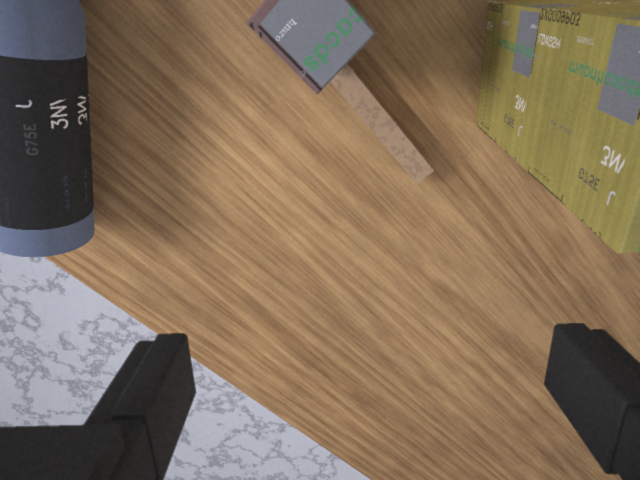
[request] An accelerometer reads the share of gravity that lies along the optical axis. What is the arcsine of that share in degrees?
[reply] 61 degrees
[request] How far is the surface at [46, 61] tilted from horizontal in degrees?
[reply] 48 degrees
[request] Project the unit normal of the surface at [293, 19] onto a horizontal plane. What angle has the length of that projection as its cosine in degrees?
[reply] 90 degrees
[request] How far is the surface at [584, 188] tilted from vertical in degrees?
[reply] 0 degrees
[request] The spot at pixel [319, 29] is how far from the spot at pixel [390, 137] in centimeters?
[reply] 8.5 centimetres
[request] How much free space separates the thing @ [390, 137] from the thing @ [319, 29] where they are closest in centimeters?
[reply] 0.5 centimetres
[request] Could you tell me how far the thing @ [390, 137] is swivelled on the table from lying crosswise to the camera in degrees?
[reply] 48 degrees
